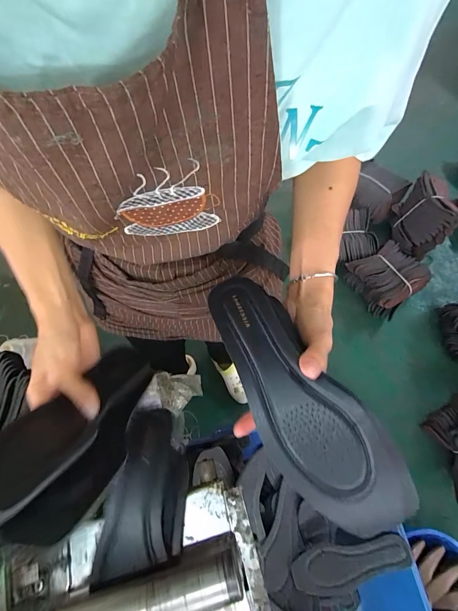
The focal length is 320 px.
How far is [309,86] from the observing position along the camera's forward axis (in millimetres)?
194

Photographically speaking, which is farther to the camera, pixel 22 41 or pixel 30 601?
pixel 30 601

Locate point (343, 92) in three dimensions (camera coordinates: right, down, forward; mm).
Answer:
(71, -132, 197)

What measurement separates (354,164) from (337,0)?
0.616 feet

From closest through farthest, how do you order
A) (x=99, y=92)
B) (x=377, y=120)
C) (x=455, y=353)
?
(x=99, y=92)
(x=377, y=120)
(x=455, y=353)

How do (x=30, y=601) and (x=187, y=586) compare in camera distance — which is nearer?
(x=187, y=586)

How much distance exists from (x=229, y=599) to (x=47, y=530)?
0.531ft

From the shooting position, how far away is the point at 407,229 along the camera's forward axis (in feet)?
4.51

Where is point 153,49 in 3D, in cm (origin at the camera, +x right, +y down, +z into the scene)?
(-3.9, -13.1, 16.3)

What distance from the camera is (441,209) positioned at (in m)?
1.30

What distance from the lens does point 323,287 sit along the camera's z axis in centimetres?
33.2

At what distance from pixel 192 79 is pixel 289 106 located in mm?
67

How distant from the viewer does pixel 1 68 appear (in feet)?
0.54

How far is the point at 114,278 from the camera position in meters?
0.43

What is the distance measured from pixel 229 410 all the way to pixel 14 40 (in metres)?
1.20

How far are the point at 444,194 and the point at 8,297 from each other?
6.545ft

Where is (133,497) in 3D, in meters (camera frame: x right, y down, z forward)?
(-0.095, 0.192, 0.318)

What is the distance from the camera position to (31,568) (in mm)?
304

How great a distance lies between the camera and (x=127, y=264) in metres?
0.40

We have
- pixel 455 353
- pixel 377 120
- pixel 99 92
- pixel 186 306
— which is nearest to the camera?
pixel 99 92

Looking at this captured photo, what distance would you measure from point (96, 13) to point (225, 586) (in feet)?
1.30

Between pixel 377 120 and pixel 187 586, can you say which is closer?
pixel 377 120

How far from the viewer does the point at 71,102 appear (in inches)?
5.33
